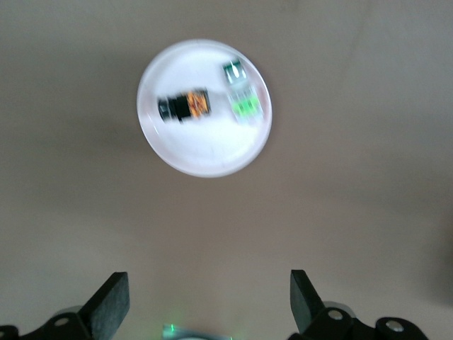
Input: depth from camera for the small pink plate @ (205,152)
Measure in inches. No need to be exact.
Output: Roughly 16in.
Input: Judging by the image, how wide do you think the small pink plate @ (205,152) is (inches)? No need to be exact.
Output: Roughly 7in.
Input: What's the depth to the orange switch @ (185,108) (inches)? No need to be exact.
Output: Roughly 14in.
